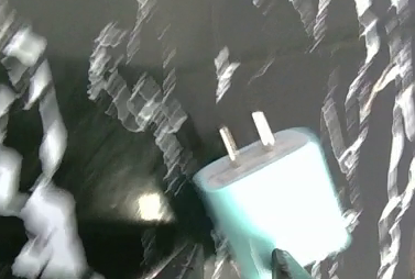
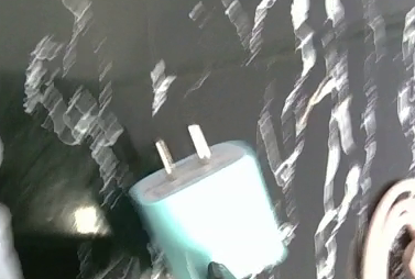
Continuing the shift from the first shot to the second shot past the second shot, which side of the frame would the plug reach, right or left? left
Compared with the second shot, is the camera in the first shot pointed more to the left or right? left
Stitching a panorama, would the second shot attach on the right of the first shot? yes
